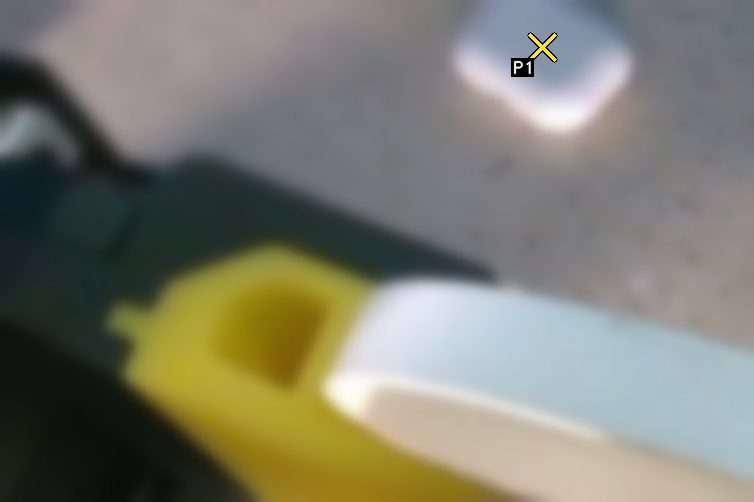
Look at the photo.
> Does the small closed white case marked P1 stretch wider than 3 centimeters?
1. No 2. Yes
2
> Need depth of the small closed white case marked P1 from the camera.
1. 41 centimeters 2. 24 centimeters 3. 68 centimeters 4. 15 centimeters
1
